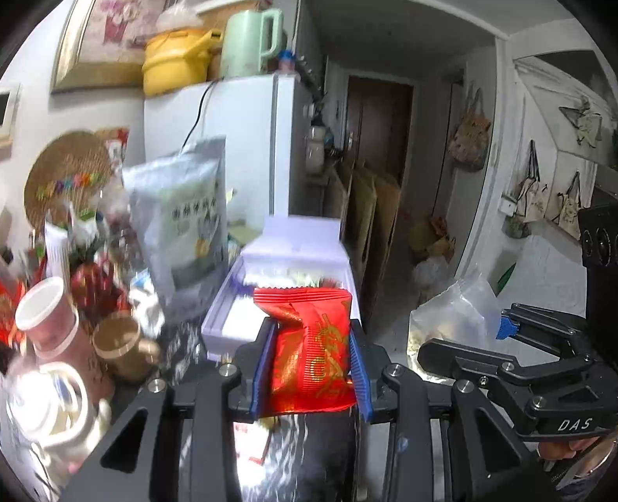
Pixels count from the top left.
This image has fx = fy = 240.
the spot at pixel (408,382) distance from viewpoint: 0.067m
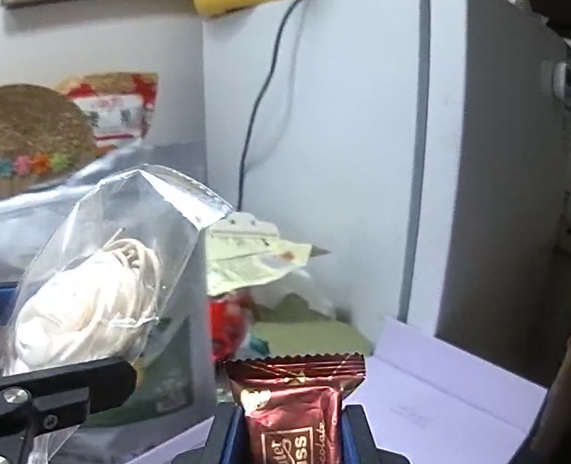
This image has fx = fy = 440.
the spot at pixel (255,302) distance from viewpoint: 0.512m
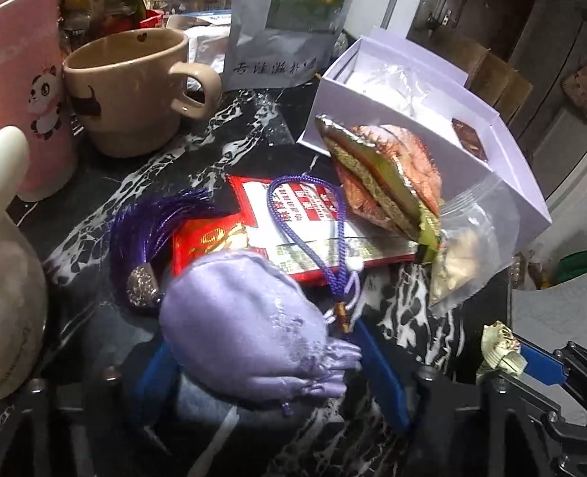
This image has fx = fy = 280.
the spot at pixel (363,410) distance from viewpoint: 0.113m
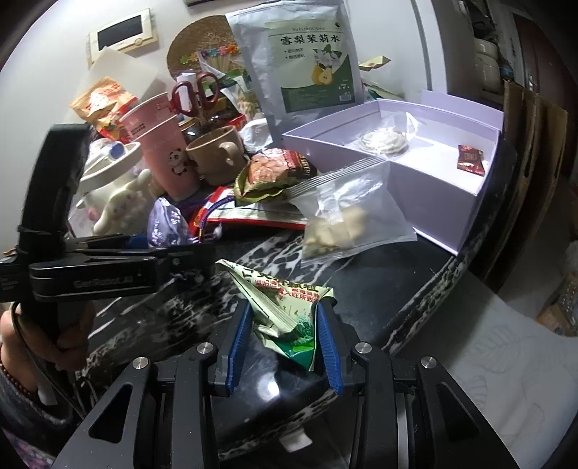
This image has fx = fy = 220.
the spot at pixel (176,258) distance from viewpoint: 0.133m
